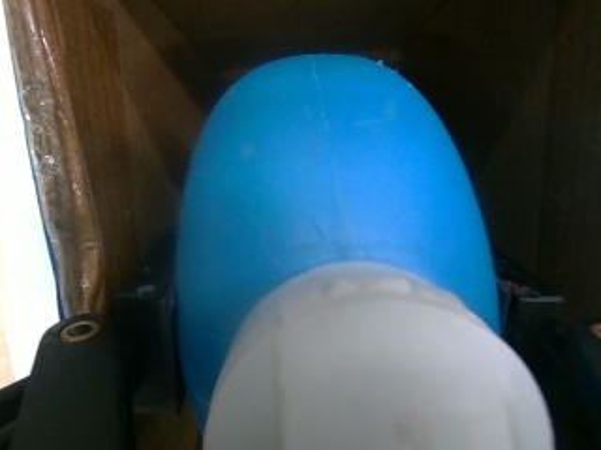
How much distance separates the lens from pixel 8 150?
0.751 ft

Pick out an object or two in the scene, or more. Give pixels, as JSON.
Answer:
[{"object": "box", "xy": [96, 141]}, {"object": "white cap", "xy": [378, 366]}]

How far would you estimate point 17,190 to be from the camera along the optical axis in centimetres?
23.3

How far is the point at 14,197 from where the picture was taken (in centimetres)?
23.4

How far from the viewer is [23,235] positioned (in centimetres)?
23.9

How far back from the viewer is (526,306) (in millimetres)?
74
